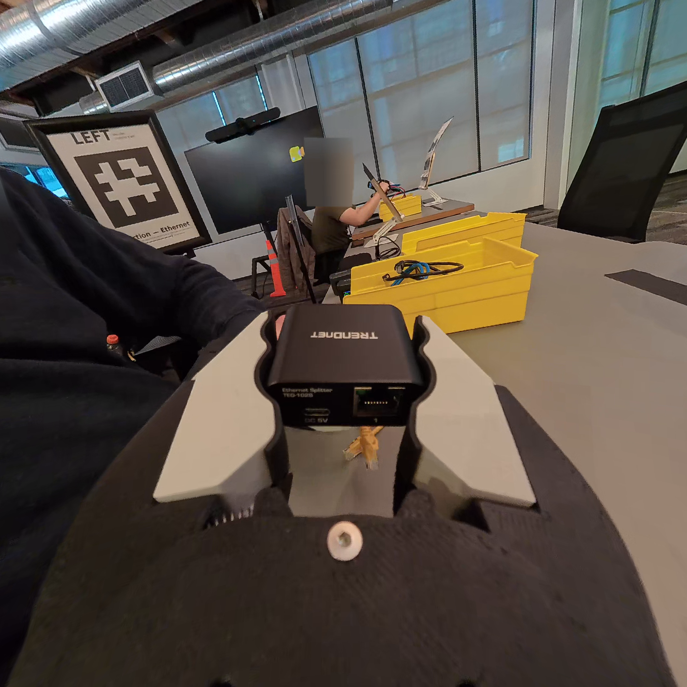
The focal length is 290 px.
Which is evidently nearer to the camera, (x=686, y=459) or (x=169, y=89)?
(x=686, y=459)

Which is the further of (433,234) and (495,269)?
(433,234)

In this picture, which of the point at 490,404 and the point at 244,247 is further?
the point at 244,247

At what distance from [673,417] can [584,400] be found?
0.199 feet

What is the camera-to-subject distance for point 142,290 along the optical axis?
0.469m

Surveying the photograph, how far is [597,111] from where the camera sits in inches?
149.34

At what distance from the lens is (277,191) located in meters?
3.536

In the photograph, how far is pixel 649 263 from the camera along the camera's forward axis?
52.9cm

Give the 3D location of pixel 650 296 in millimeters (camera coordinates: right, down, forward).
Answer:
(460, -70, 431)

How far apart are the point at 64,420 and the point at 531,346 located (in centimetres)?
53.5

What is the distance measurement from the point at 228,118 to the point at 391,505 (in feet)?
18.606

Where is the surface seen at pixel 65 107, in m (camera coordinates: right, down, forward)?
(-3.725, -3.169, 3.865)

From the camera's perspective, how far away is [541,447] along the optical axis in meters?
0.071

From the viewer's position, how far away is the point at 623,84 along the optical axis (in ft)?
12.628

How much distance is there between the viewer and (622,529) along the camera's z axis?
0.192m

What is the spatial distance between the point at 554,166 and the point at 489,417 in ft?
18.699

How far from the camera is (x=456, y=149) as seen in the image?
14.420 ft

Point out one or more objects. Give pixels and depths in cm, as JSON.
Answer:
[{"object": "port", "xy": [377, 401], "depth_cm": 9.2}, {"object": "black switch", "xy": [344, 366], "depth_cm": 9.4}, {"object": "grey counter", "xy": [557, 390], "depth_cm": 31.3}]
